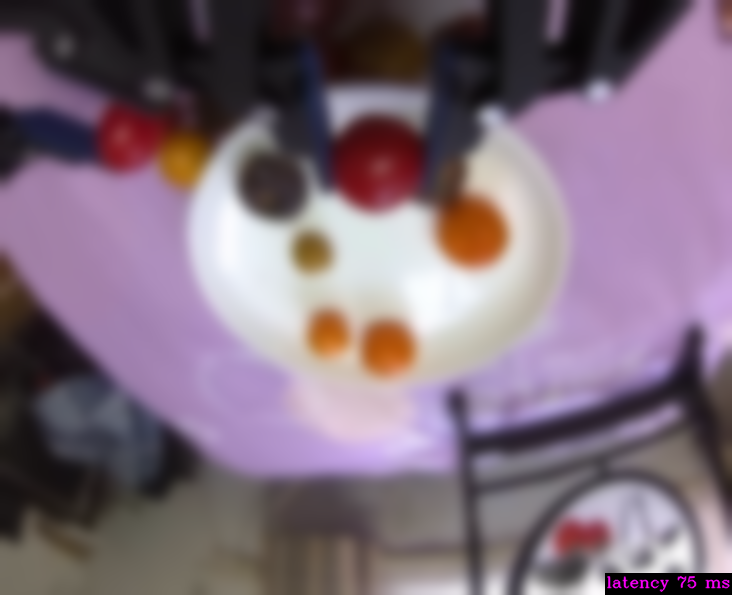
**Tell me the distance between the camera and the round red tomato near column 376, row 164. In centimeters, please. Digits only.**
9.9

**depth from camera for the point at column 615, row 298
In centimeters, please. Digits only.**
27.4

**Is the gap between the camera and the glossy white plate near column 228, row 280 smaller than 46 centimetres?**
Yep

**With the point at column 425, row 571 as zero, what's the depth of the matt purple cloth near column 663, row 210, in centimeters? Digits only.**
-56.4

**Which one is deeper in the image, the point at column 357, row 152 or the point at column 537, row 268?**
point at column 537, row 268

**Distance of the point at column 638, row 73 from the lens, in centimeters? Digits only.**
14.1

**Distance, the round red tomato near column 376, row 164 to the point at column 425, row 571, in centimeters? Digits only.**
106.3

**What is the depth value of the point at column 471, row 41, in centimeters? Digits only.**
6.2

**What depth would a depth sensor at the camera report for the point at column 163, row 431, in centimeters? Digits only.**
95.7

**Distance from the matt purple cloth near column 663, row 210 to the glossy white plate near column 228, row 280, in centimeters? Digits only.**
35.2

